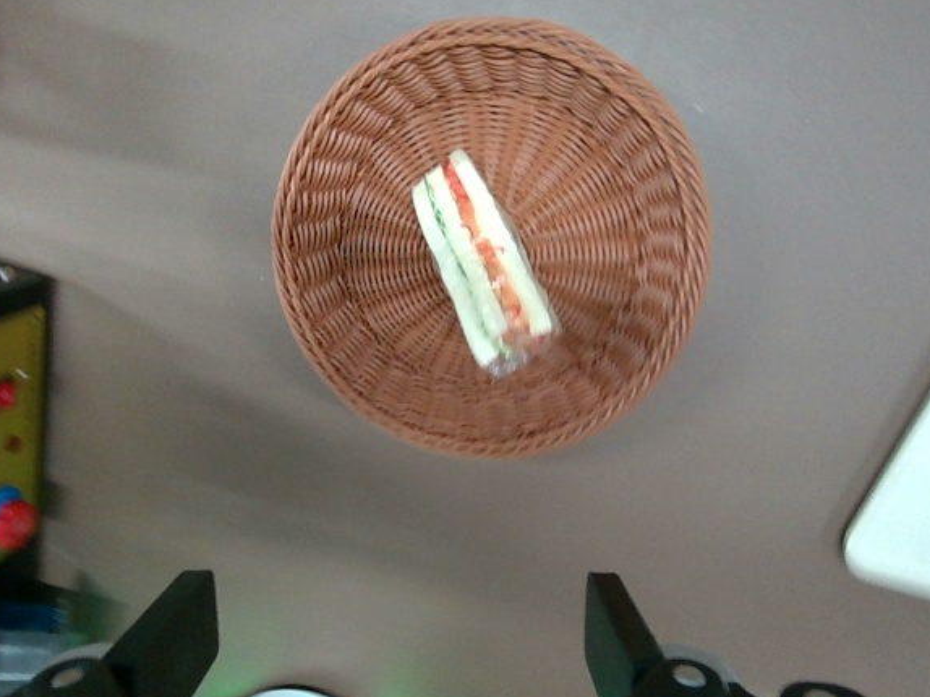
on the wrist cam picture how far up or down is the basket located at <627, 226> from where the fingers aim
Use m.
Up 0.113 m.
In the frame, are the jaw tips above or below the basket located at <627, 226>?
Below.
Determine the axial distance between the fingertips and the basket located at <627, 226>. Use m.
0.306 m.
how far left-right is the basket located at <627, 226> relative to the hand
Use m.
Right 0.138 m.
